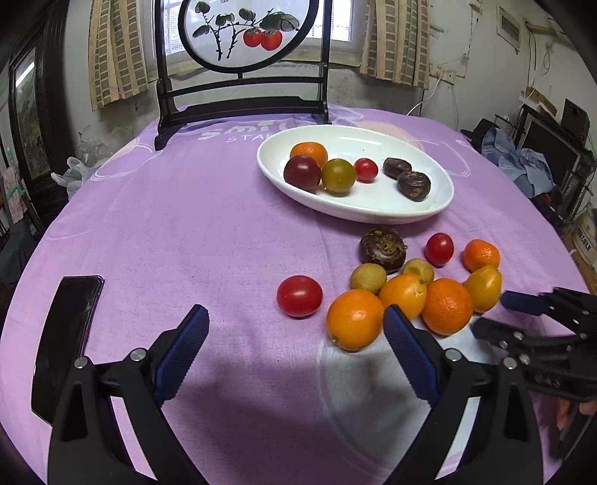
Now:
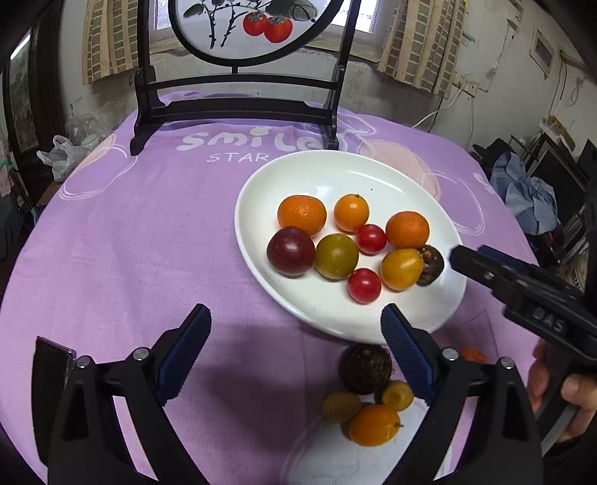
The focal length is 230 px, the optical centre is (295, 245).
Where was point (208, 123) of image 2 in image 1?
[220, 122]
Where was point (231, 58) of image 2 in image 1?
[236, 67]
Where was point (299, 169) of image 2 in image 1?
[302, 138]
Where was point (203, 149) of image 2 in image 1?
[221, 136]
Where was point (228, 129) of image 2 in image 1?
[239, 124]
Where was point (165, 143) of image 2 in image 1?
[186, 139]
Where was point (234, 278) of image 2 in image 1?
[259, 202]
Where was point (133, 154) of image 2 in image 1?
[157, 149]
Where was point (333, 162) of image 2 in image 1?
[328, 132]
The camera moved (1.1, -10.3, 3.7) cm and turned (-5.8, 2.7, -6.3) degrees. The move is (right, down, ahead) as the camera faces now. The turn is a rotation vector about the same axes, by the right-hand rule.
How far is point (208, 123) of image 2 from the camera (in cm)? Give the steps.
In image 1: (220, 122)
Lens distortion: too large to triangulate
Estimated depth ≈ 35.6 cm
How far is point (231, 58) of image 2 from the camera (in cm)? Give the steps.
In image 1: (236, 67)
Lens distortion: too large to triangulate
Estimated depth ≈ 26.2 cm
